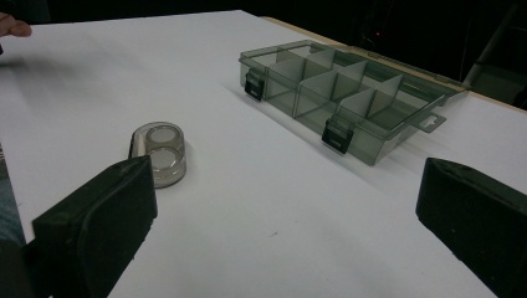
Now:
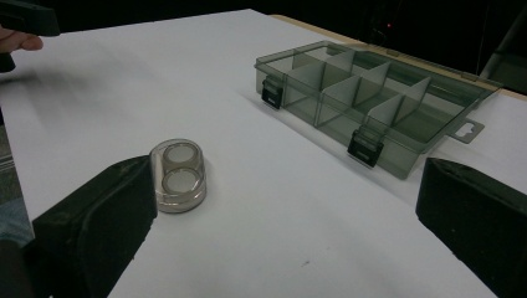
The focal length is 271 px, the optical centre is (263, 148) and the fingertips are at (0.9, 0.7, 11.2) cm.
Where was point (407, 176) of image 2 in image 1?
[374, 163]
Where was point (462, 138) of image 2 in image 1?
[425, 128]
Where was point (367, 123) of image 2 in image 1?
[339, 112]
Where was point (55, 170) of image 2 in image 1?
[41, 151]
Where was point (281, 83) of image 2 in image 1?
[263, 76]
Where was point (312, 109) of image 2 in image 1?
[292, 101]
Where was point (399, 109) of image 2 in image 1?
[372, 103]
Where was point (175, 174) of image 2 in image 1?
[157, 152]
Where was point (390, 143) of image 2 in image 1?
[360, 131]
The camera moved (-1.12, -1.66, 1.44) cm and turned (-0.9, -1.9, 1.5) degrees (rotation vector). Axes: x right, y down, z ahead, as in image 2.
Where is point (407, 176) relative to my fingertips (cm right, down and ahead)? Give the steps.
In image 1: (374, 163)
Lens distortion: small
Without the rotation = (374, 163) rotated by (0.9, 1.9, -1.5) degrees = (385, 156)
Parallax in x = 385 - 407 = -22 px
Pixels from centre = 385 - 263 = 122 px
Depth = (focal length * move right - pixels from centre * move ahead) / parallax = (271 * (-1.12) - 122 * 1.44) / (-22) = (-303.52 - 175.68) / (-22) = -479.2 / (-22) = 21.8 cm
Right of the camera = (x - centre x) * depth / focal length = (407 - 263) * 21.8 / 271 = 11.6 cm
Down from the camera = (y - centre y) * depth / focal length = (176 - 148) * 21.8 / 271 = 2.3 cm
Offset = (right, down, depth) - fingertips = (11.6, 2.3, 21.8) - (0.9, 0.7, 11.2) = (10.7, 1.6, 10.6) cm
Between the fingers? no
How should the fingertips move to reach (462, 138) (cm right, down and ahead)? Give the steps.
In image 1: (425, 128)
Lens distortion: small
Without the rotation = (425, 128) rotated by (0.9, 1.9, -1.5) degrees = (437, 119)
Parallax in x = 437 - 462 = -25 px
Pixels from centre = 437 - 263 = 174 px
Depth = (focal length * move right - pixels from centre * move ahead) / parallax = (271 * (-1.12) - 174 * 1.44) / (-25) = (-303.52 - 250.56) / (-25) = -554.08 / (-25) = 22.2 cm
Right of the camera ~ 16.6 cm
Down from the camera ~ -0.8 cm
Offset = (right, down, depth) - fingertips = (16.6, -0.8, 22.2) - (0.9, 0.7, 11.2) = (15.7, -1.5, 11.0) cm
Between the fingers? no
